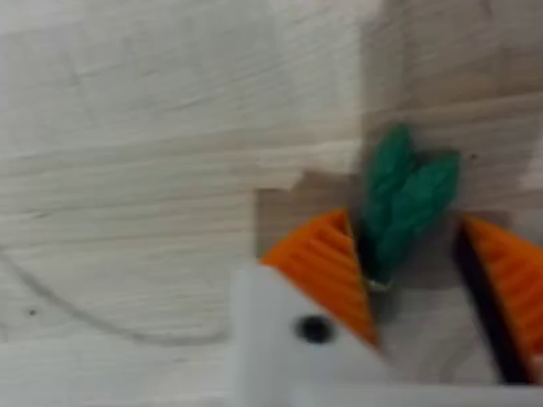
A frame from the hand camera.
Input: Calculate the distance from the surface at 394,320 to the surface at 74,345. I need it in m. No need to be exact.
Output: About 0.16 meters.
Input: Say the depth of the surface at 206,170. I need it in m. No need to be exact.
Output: About 0.20 meters.
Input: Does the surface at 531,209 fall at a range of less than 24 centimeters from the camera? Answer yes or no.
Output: Yes.
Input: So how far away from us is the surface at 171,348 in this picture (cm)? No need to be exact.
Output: About 24 centimeters.
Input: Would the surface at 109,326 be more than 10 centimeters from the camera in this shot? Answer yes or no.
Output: Yes.
